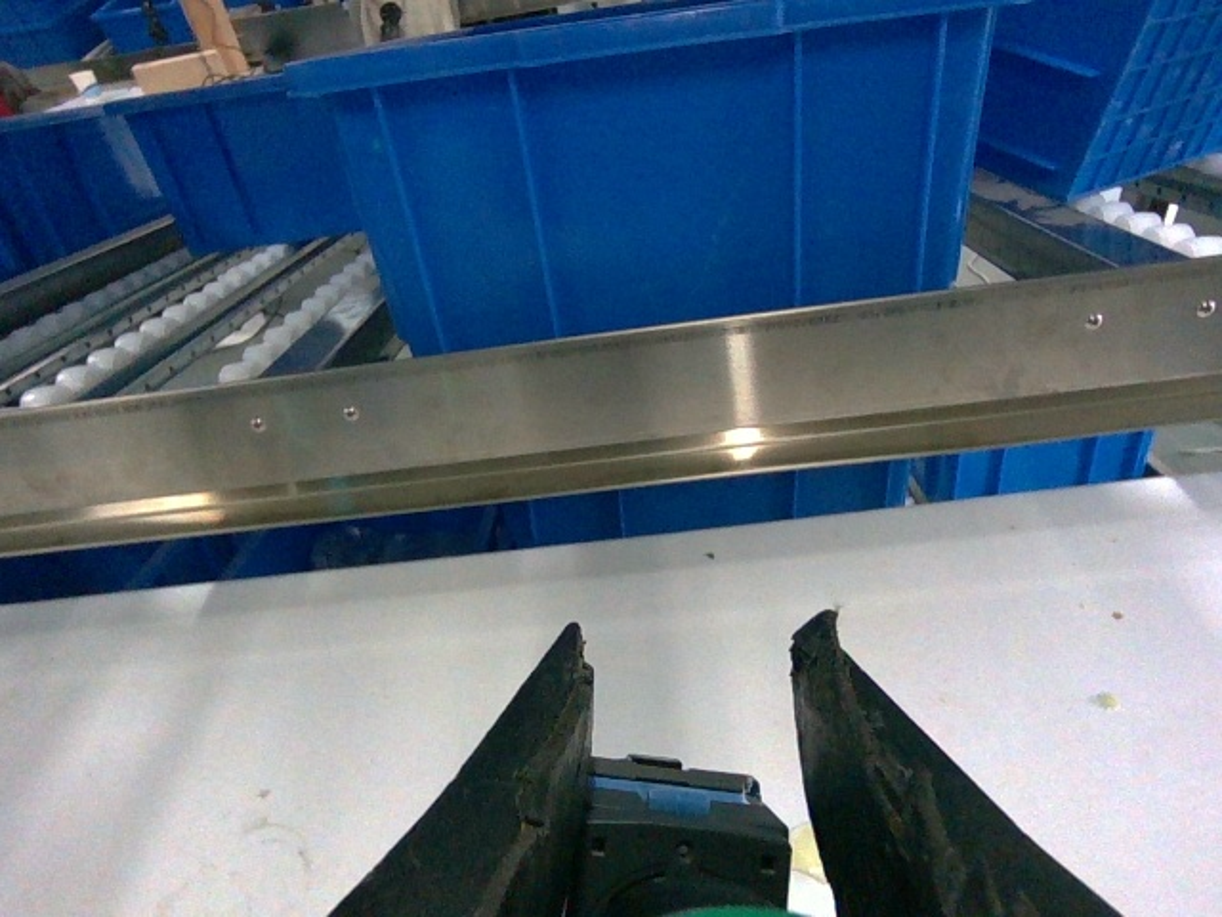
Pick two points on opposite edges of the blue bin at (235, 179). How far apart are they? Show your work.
Actual size ~ 16.7 cm
Endpoints: (219, 87), (247, 245)
Size in the image = sqrt((247 - 219)**2 + (245 - 87)**2) = 160 px
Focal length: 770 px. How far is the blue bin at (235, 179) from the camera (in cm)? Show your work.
Distance = focal length * actual size / size in the image = 770 * 16.7 / 160 = 80.4 cm
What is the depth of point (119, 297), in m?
0.833
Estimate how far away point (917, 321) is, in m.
0.401
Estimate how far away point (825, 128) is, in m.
0.373
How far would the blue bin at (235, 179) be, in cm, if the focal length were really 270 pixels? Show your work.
Distance = focal length * actual size / size in the image = 270 * 16.7 / 160 = 28.2 cm
